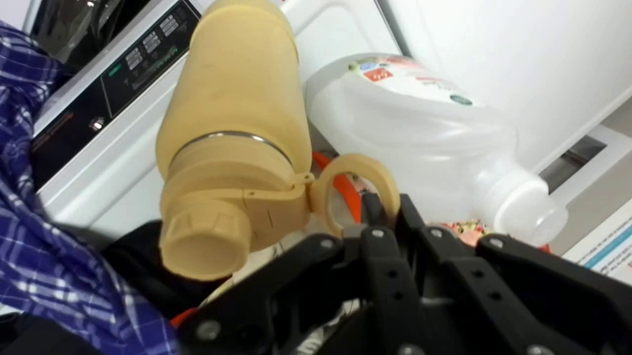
<question>If I'm looking through this camera, how far away is the point at (334, 33)?</question>
<answer>Approx. 0.446 m.</answer>
<question>Answer this for the image: the point at (47, 183) closer to the camera than the point at (437, 110)? (yes/no)</question>
<answer>No.</answer>
<question>Tell me the distance between the camera and the point at (117, 339).</question>
<answer>Approx. 0.392 m.</answer>
<question>depth check: the point at (431, 203) beyond the point at (2, 299)? (yes/no)</question>
<answer>No.</answer>
<question>What depth would a depth sensor at the camera report for the point at (493, 249)?</question>
<answer>Approx. 0.116 m.</answer>
